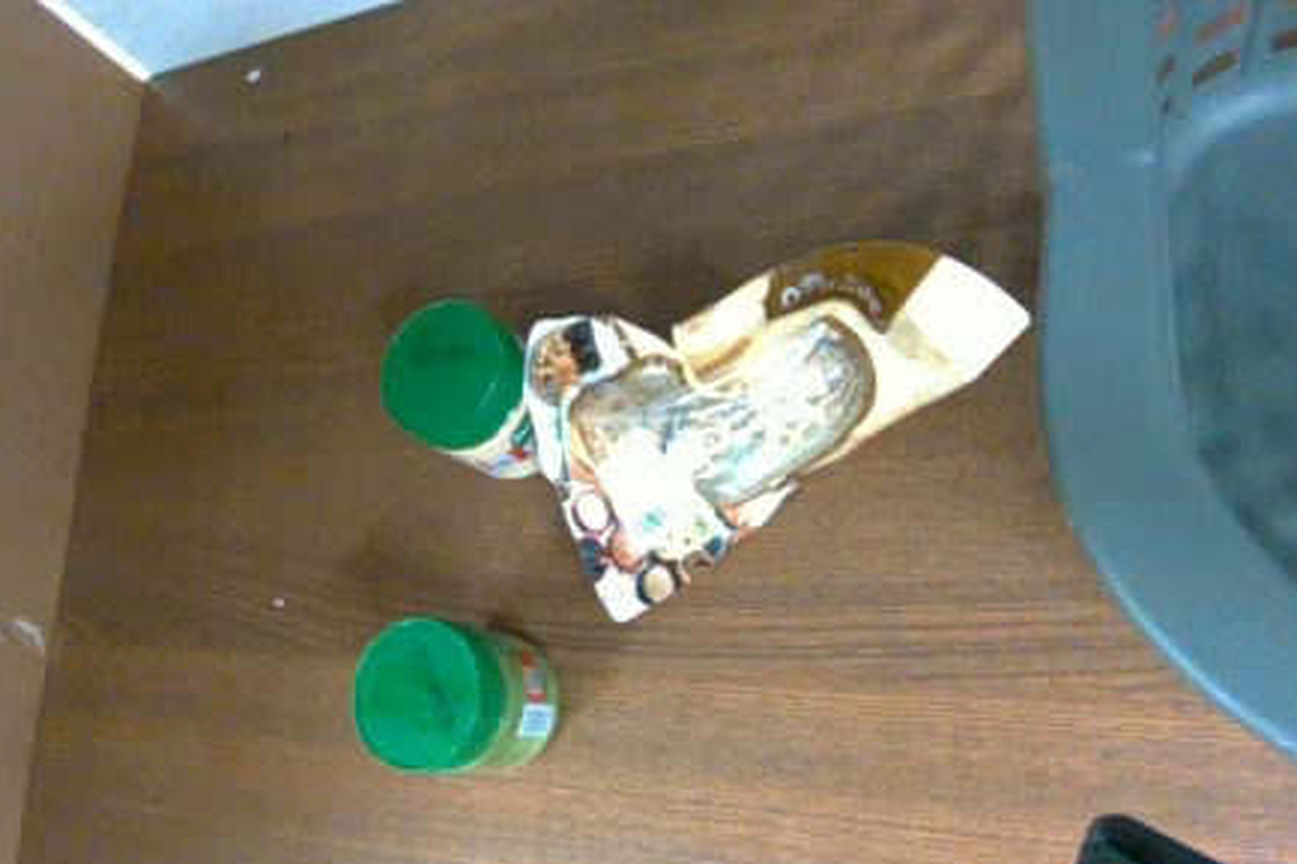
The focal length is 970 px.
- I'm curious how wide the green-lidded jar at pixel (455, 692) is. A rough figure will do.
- 6 centimetres
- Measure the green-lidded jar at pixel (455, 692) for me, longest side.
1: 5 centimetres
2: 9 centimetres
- 2
